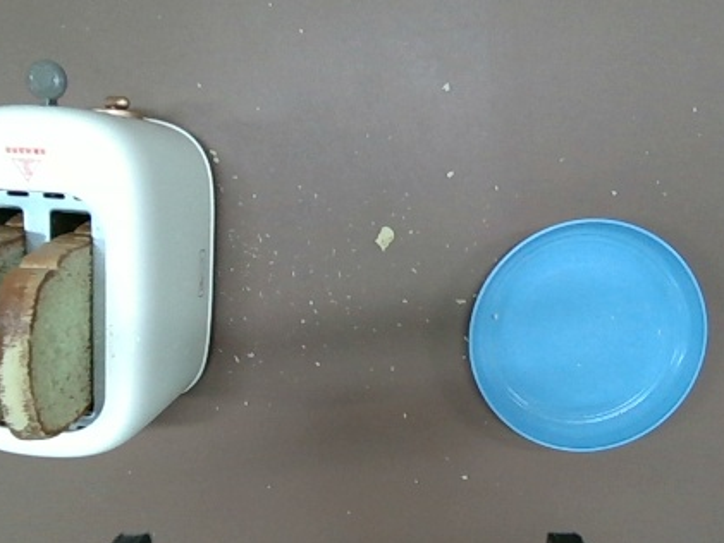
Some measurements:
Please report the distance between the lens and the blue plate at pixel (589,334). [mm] 569 mm
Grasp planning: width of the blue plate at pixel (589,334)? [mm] 200 mm
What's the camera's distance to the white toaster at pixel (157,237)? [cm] 42.1 cm
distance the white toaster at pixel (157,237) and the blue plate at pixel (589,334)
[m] 0.356 m
